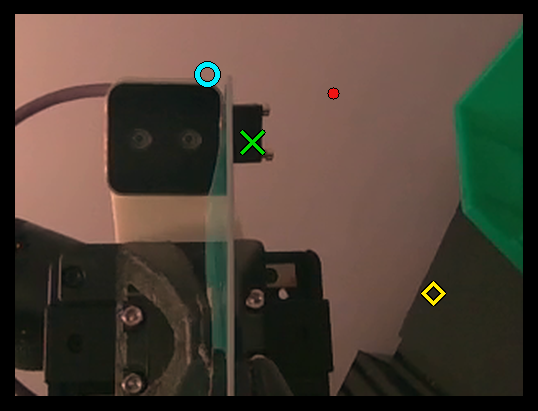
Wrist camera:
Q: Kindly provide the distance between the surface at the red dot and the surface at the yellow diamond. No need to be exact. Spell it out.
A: twenty-three centimetres
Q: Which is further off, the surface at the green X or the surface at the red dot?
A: the surface at the red dot
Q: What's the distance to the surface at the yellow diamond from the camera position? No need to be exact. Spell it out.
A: sixty-five centimetres
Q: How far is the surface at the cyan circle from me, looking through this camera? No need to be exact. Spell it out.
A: sixty-nine centimetres
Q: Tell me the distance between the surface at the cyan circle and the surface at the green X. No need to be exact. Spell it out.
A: forty-seven centimetres
